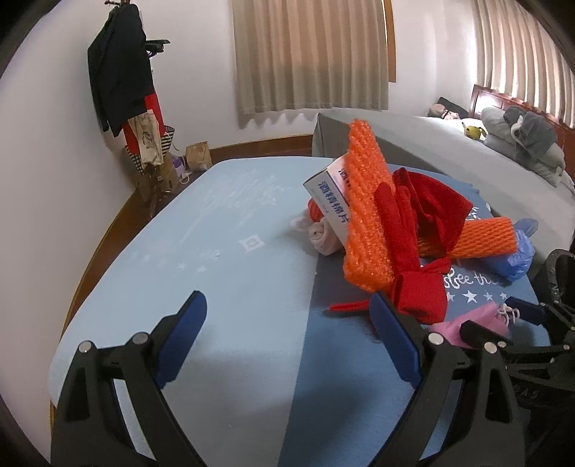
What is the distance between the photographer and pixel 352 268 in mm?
136

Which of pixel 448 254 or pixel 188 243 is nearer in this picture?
pixel 448 254

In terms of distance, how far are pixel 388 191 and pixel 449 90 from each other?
3.279 metres

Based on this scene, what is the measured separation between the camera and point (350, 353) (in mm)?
147

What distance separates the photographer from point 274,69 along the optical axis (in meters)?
1.520

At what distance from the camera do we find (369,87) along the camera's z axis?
1785 mm

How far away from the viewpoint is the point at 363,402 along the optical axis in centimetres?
11.4

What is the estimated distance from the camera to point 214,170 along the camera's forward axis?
457 millimetres

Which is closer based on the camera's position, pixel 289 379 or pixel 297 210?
pixel 289 379

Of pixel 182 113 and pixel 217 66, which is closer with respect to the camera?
pixel 217 66

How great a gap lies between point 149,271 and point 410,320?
265mm

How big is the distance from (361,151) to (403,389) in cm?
19.0

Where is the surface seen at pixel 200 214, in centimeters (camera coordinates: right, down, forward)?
(-13.3, -3.2, 31.3)

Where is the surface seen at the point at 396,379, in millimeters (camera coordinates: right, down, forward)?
(79, 106, 123)

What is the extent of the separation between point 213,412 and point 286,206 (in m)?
0.267

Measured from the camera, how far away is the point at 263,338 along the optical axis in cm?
16.3

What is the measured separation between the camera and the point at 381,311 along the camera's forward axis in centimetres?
9.7

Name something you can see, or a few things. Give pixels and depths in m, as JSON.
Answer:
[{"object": "pale wad", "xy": [322, 237], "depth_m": 0.212}]
